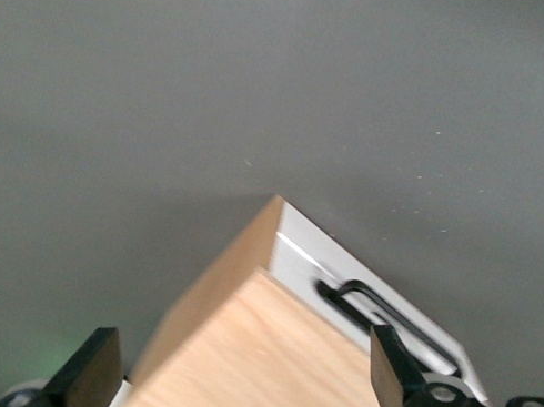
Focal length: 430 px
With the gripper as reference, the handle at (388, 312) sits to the right.
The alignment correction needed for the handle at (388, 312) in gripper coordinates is 12.3 centimetres to the right and 8.0 centimetres down.
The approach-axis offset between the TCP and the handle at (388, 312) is 25.7 centimetres.
